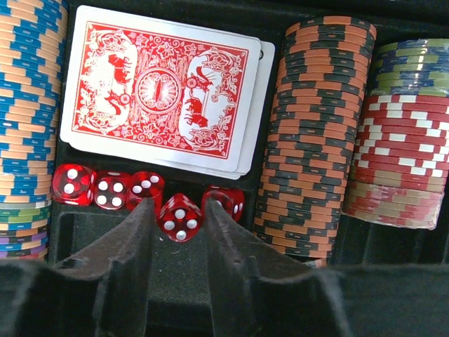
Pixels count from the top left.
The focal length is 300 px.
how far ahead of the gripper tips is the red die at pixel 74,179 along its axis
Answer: 0.6 cm
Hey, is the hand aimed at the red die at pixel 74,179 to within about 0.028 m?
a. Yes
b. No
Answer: b. No
